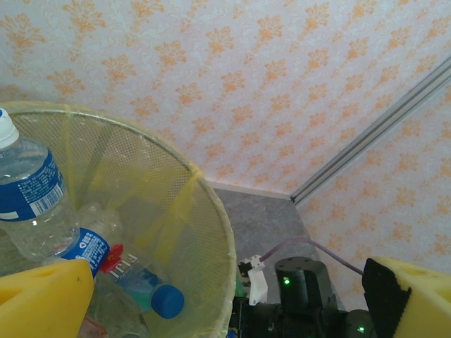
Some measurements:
1. Looking at the cap at (168, 299), how wide is it?
Options: 22 mm | 35 mm
35 mm
